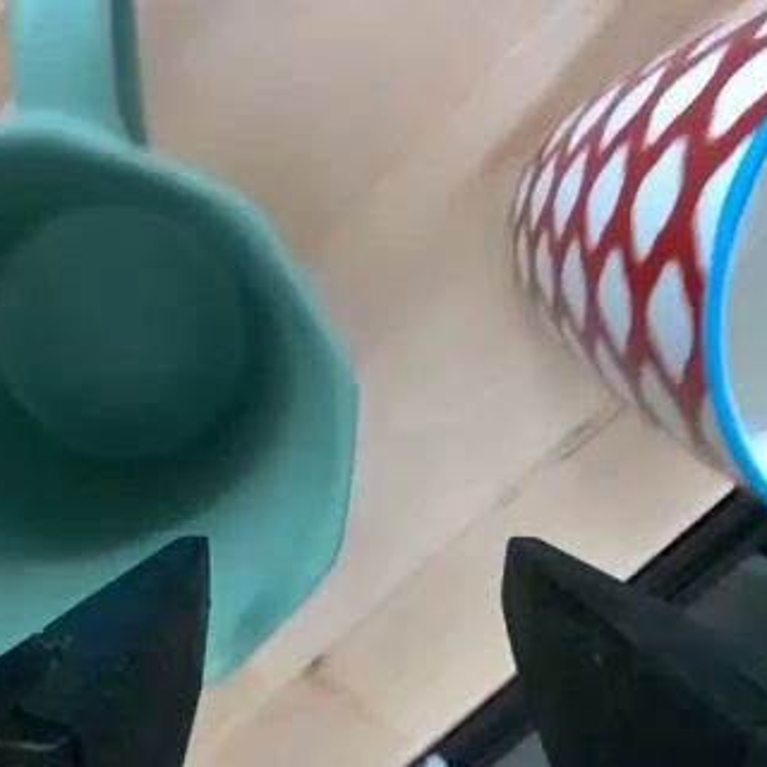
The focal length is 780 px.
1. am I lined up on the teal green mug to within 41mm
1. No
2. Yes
1
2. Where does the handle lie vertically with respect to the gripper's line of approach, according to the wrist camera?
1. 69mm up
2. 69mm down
1
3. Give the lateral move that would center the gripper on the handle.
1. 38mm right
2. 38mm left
2
